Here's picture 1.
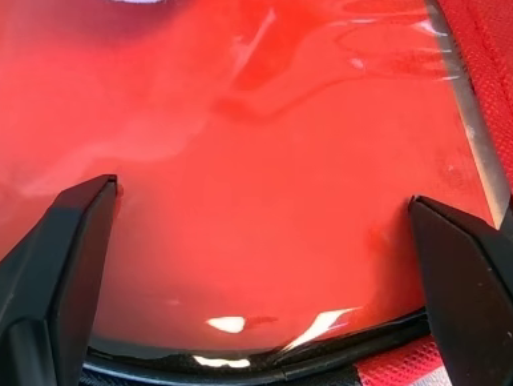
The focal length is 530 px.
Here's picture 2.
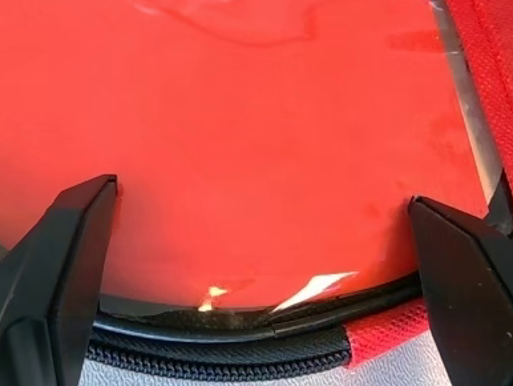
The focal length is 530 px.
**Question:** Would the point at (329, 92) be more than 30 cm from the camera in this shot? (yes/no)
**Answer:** no

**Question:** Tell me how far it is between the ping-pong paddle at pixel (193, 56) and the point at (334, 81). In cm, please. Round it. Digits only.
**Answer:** 4

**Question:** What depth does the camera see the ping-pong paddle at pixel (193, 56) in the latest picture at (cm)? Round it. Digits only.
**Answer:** 14

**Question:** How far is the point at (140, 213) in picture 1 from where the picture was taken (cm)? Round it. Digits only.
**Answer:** 13

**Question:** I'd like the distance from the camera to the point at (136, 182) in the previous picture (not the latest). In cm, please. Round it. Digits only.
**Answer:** 13

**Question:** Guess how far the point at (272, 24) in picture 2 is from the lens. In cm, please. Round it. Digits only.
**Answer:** 15

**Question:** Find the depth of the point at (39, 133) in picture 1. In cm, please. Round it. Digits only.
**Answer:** 14

